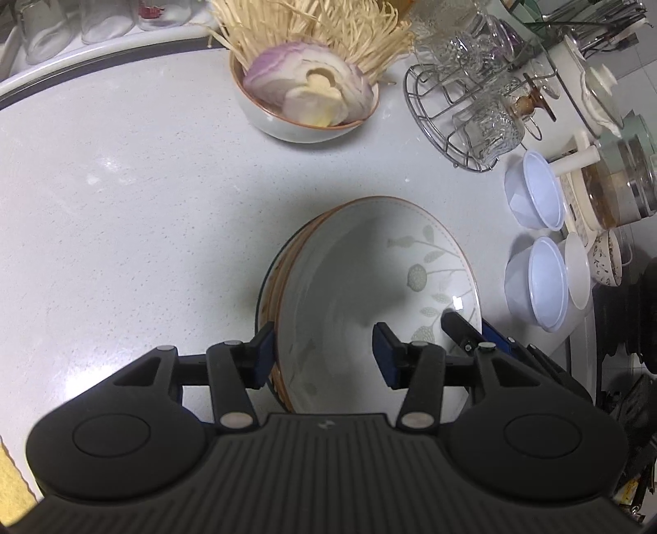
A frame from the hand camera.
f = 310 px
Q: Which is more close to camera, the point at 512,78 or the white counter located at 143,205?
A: the white counter located at 143,205
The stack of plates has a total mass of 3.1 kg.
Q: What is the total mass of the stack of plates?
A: The stack of plates has a total mass of 3.1 kg.
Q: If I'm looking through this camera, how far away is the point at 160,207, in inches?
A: 8.0 in
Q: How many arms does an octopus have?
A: Eight arms
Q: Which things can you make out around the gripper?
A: I can see stacked plates, a bowl with a pale purple and cream flower-like decoration, a wire rack of glassware, white cups and a speckled pale countertop.
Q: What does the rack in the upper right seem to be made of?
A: It seems to be made of metal wire.
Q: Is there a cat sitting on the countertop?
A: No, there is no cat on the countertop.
